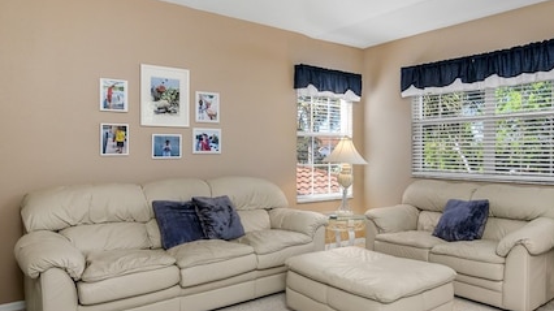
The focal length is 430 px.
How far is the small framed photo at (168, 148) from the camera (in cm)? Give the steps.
Edge pixels: (151, 146), (181, 146)
Real size ≈ 29.2 cm
Size in pixels = 181 - 151 = 30 px
Distance = focal length * real size / size in pixels = 430 * 29.2 / 30 = 418.5 cm
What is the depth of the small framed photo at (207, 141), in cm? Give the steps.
Edge pixels: (193, 141), (221, 141)
Real size ≈ 29.2 cm
Size in pixels = 221 - 193 = 28 px
Distance = focal length * real size / size in pixels = 430 * 29.2 / 28 = 448.4 cm
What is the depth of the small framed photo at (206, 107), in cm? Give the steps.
Edge pixels: (207, 91), (207, 123)
Real size ≈ 32.5 cm
Size in pixels = 123 - 91 = 32 px
Distance = focal length * real size / size in pixels = 430 * 32.5 / 32 = 436.7 cm
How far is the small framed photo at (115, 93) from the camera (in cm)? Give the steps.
Edge pixels: (113, 78), (113, 111)
Real size ≈ 29.9 cm
Size in pixels = 111 - 78 = 33 px
Distance = focal length * real size / size in pixels = 430 * 29.9 / 33 = 389.6 cm
